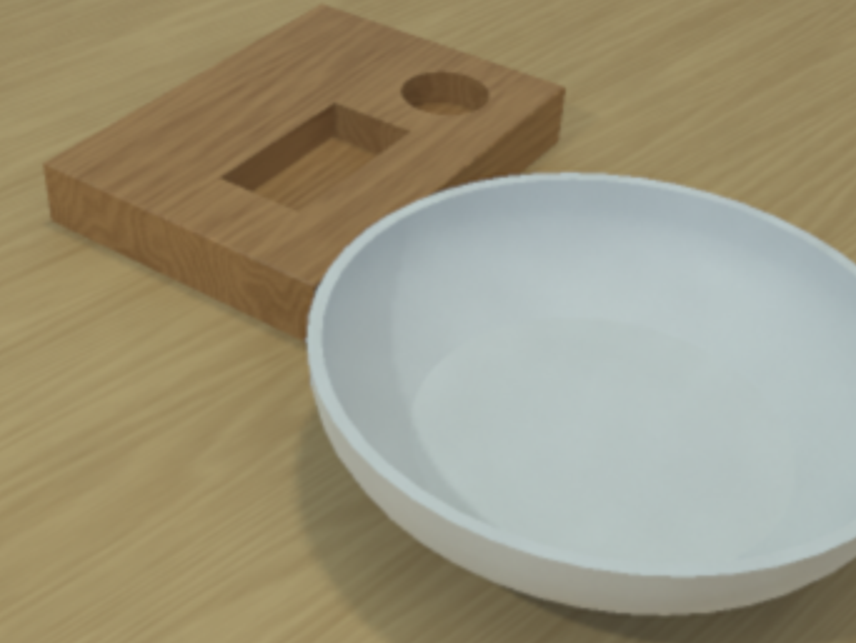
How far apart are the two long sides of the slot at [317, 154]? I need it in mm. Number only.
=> 26
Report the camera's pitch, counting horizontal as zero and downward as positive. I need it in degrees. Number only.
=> 38
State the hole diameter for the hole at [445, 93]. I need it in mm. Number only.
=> 25
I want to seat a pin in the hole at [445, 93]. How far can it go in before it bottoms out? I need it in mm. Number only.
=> 10
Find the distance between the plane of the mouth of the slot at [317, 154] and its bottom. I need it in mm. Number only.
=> 11
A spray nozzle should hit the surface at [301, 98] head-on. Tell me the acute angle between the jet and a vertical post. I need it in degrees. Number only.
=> 0
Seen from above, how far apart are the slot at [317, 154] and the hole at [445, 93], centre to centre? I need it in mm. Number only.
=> 49
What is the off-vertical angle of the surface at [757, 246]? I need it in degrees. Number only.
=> 12
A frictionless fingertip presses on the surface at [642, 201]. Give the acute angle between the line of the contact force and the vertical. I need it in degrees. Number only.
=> 84
